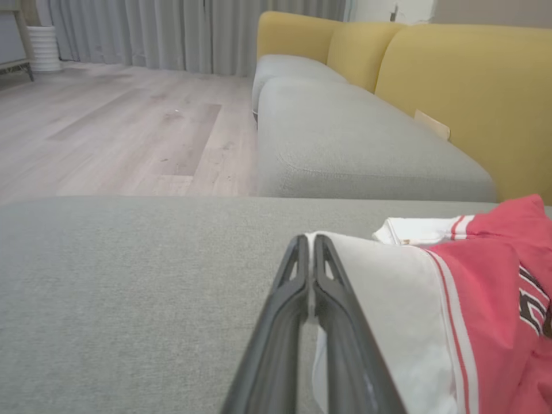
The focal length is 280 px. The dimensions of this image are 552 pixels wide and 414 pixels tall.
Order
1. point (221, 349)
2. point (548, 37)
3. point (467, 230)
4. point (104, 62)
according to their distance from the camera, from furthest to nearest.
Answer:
point (104, 62) > point (548, 37) > point (467, 230) > point (221, 349)

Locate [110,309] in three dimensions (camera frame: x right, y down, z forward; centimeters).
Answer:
(-12.4, 7.8, 22.1)

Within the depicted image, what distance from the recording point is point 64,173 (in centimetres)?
117.0

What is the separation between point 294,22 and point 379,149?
2.339 meters

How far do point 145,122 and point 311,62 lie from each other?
1.375 metres

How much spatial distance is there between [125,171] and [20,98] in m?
1.419

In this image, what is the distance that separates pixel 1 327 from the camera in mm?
207

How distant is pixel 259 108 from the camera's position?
1.321m

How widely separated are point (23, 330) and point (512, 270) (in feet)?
1.086

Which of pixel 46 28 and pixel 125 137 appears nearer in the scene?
pixel 125 137

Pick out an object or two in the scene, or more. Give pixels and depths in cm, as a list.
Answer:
- yellow backrest (516, 108): 63.0 cm
- white sleeve (395, 287): 12.5 cm

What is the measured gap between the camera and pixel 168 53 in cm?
332.6

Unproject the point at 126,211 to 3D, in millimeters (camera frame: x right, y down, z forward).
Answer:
(-174, 6, 348)

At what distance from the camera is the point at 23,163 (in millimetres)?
1213

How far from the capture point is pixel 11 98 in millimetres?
1950

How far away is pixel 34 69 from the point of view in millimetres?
2584

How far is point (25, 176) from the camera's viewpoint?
3.709 ft

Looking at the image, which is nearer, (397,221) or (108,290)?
(108,290)
